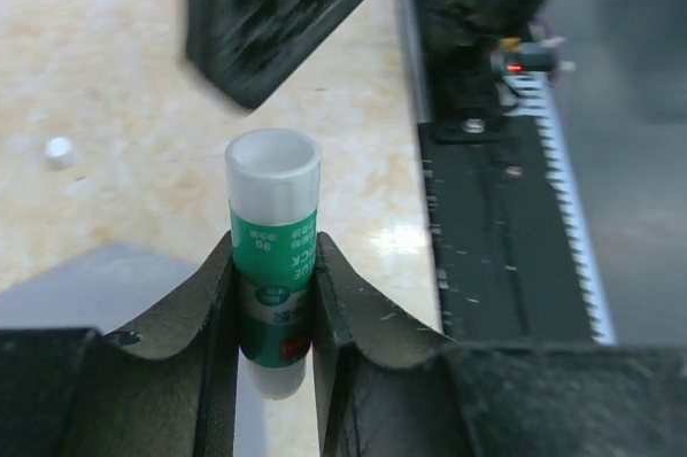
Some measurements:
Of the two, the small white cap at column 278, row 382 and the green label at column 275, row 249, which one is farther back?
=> small white cap
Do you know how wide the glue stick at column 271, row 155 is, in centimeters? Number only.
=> 1.8
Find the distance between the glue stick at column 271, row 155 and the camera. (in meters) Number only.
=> 0.101
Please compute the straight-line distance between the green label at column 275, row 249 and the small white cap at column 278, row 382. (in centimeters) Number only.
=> 4.9
